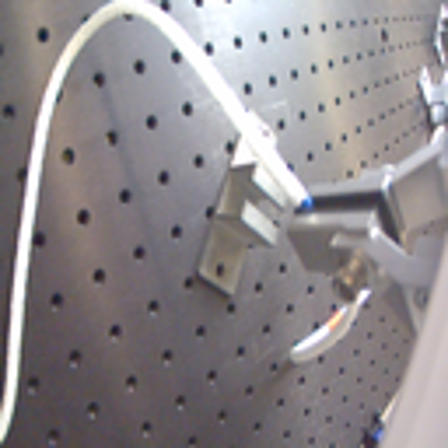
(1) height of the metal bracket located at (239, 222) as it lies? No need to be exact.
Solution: 3 centimeters
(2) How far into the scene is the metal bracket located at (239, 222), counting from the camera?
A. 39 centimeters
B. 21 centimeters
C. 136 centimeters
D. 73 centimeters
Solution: B. 21 centimeters
